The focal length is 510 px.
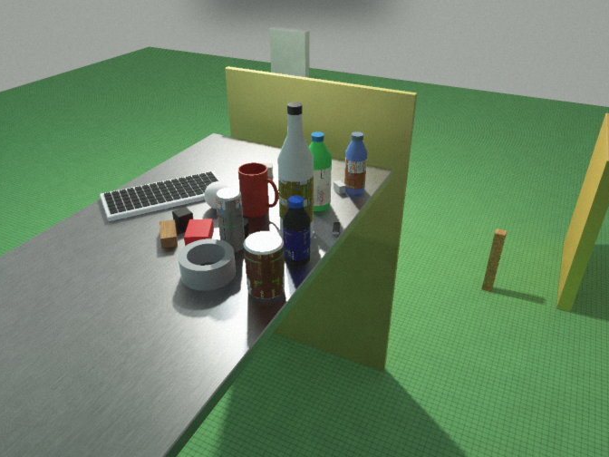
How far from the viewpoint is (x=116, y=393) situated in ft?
2.546

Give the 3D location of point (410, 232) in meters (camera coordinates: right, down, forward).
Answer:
(0.604, 0.023, 2.891)

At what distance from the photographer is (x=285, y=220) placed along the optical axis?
39.59 inches

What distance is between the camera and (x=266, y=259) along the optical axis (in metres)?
0.909

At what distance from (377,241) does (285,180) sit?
750 millimetres

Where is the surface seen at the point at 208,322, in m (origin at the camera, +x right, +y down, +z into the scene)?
(-0.171, 0.168, 0.909)

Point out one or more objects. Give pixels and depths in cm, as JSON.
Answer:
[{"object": "can", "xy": [230, 218], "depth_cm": 104.1}, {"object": "block", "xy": [168, 233], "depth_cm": 111.2}, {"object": "bottle", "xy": [321, 172], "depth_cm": 118.6}]

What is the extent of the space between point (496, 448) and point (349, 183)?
1112mm

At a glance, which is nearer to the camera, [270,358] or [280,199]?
[280,199]

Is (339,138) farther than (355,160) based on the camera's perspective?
Yes

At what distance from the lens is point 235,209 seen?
103.5 cm

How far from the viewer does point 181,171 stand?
1429 millimetres

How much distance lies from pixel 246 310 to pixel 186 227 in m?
0.329

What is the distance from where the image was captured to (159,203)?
1.247 m

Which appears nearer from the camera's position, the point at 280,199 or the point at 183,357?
the point at 183,357

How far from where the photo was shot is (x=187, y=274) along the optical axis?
97.5cm

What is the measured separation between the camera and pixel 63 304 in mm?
953

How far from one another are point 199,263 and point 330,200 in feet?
1.222
